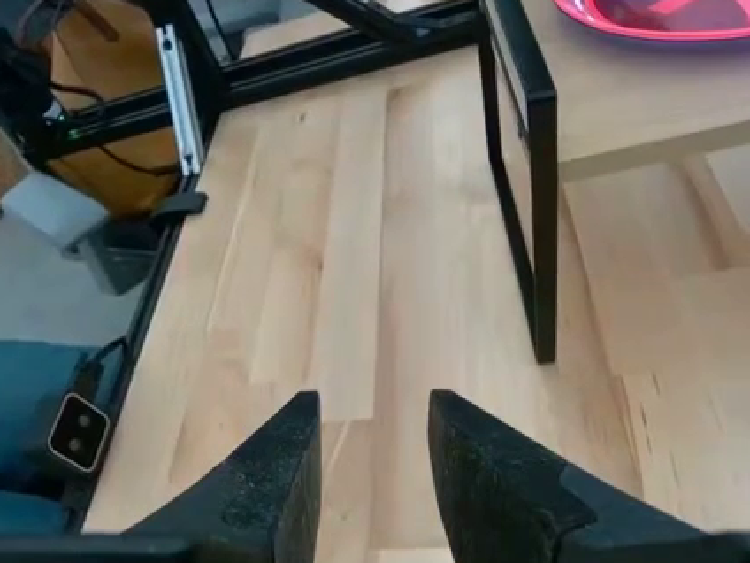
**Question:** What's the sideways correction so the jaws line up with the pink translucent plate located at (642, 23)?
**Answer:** About 132 mm to the right.

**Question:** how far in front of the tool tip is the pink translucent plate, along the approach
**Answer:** About 191 mm, forward only.

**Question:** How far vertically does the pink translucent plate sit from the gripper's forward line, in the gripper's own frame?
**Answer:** 87 mm up in the wrist view.

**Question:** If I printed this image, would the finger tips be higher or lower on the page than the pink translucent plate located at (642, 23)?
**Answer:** The finger tips are lower in the image.

